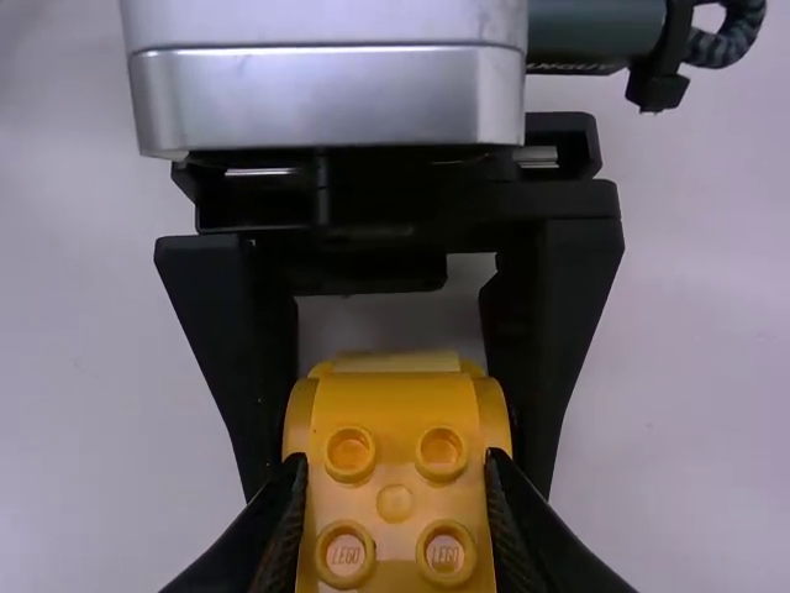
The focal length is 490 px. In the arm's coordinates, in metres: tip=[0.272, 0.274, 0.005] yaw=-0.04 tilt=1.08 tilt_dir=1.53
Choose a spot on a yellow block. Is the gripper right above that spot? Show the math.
Yellow block: pixel (393, 429)
Where the gripper would land: (400, 479)
Error right in the image ≈ -0.001 m
Error up in the image ≈ 0.008 m
Image right, in the arm's axes = (cos(yaw), sin(yaw)) = (cos(-0.04), sin(-0.04)) = (0.999, -0.040)
Image up, in the arm's axes = (-sin(yaw), cos(yaw)) = (0.040, 0.999)
Move = error right * image right + error up * image up = -0.001 * (0.999, -0.040) + 0.008 * (0.040, 0.999) = (-0.001, 0.008) m
Target = tip + move = (0.272, 0.274) + (-0.001, 0.008) = (0.271, 0.282) m
Distance to move = sqrt((-0.001)^2 + 0.008^2) = 0.008 m
Lined up (within 0.02 m)? 0.008 < 0.02, so yes
